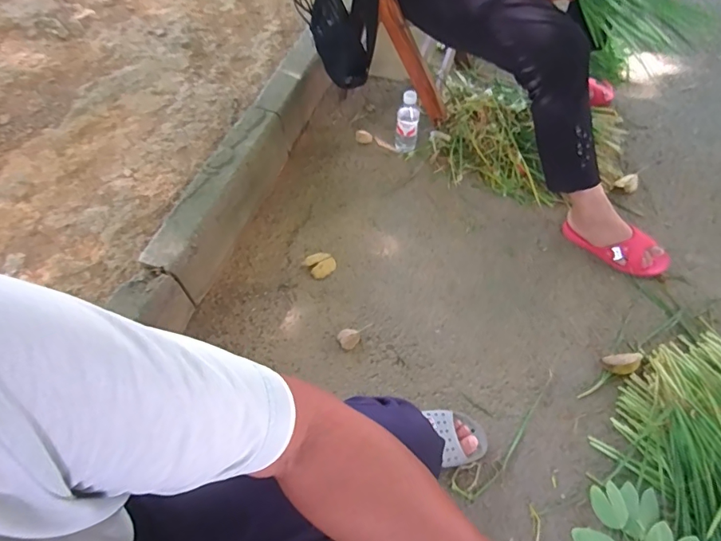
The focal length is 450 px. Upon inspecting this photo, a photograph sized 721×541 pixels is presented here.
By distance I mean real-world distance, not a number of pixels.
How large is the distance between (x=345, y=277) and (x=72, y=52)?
3.332 feet

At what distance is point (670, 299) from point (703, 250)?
0.184 metres

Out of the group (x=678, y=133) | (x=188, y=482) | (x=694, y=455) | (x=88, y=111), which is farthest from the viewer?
(x=678, y=133)

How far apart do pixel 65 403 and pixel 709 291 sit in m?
1.234

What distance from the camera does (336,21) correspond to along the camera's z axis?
1.107m

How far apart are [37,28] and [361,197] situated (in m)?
1.075

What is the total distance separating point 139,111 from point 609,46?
4.626ft

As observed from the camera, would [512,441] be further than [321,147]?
No

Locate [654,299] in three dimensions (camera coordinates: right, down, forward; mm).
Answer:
(655, 65, 1006)

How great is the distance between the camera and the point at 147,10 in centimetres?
142.0

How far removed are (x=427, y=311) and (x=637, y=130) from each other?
2.788ft

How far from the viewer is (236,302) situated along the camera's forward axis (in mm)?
1030

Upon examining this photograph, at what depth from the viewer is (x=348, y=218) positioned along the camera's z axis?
1123 mm

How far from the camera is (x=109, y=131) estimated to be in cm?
114.5

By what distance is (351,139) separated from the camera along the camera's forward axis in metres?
1.258

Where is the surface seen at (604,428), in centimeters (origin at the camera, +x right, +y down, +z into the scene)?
(46.9, 30.4, 85.9)

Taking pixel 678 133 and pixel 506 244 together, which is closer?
pixel 506 244

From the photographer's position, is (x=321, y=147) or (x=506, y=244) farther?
(x=321, y=147)

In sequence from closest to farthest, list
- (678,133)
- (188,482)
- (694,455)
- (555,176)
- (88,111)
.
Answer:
(188,482) < (694,455) < (555,176) < (88,111) < (678,133)

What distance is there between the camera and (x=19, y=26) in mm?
1335

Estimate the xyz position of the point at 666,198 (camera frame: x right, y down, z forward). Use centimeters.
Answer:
(77.3, -18.0, 114.8)

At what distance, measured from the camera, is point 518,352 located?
0.941 meters

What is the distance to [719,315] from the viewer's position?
985 mm
